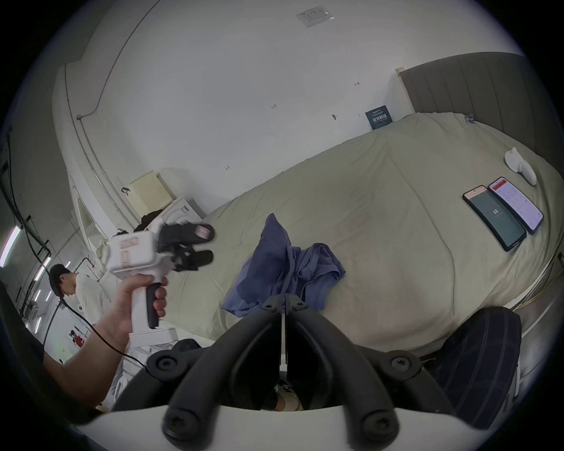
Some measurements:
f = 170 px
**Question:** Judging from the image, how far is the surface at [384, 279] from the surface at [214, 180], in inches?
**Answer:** 62.6 inches.

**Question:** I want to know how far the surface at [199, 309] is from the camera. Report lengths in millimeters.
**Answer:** 430 millimeters.

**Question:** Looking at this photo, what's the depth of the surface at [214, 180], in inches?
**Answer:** 58.4 inches.

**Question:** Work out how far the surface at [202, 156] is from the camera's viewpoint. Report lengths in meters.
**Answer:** 1.355 meters.

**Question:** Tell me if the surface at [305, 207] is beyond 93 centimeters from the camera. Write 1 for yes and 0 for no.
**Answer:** 0

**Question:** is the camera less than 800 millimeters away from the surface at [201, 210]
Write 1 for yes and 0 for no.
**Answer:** 0

